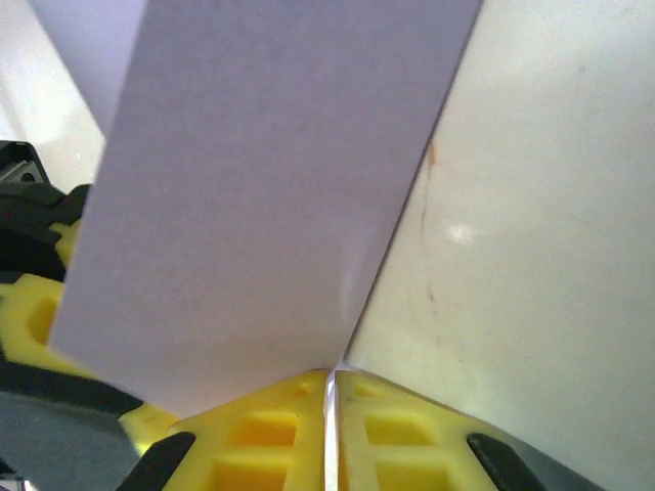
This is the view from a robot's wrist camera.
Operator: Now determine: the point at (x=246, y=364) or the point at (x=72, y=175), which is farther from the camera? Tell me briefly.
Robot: The point at (x=72, y=175) is further away.
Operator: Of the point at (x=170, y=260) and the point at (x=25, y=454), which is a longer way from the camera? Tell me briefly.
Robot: I think the point at (x=25, y=454).
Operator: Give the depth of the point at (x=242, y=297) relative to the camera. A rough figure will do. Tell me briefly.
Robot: Approximately 68mm.
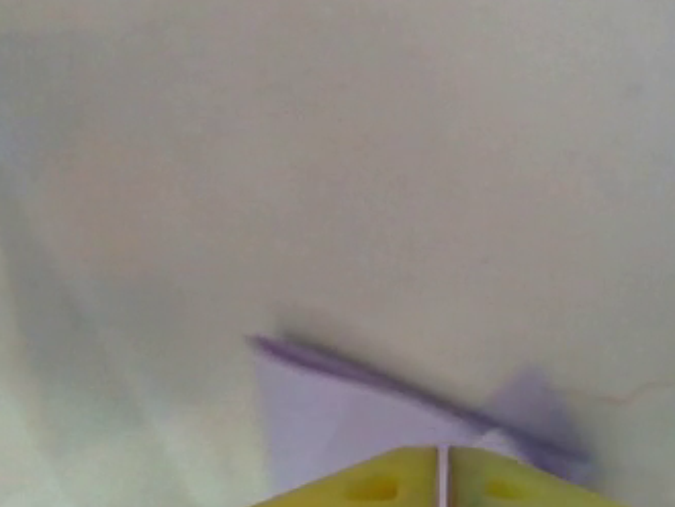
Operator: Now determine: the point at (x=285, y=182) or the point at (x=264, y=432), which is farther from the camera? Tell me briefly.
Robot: The point at (x=264, y=432) is further away.
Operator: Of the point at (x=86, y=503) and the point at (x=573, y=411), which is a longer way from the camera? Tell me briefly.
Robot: I think the point at (x=86, y=503).
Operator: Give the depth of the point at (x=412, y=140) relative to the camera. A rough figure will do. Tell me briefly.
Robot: Approximately 131mm.
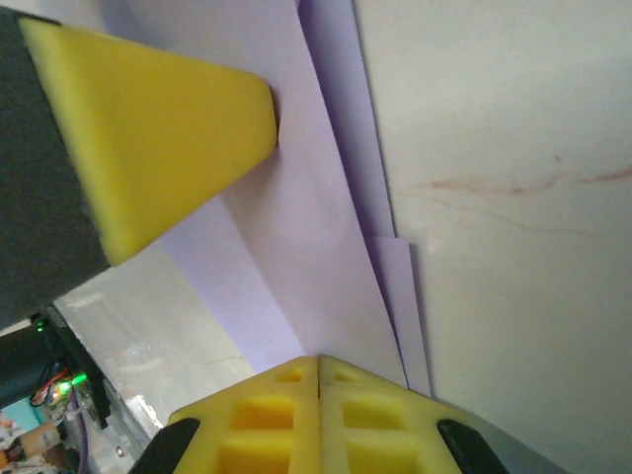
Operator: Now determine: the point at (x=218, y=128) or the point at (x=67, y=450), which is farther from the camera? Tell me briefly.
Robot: The point at (x=67, y=450) is further away.
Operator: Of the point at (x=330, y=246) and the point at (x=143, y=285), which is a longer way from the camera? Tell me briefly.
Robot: I think the point at (x=143, y=285).
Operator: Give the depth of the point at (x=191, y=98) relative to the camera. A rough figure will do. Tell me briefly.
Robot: Approximately 64mm.
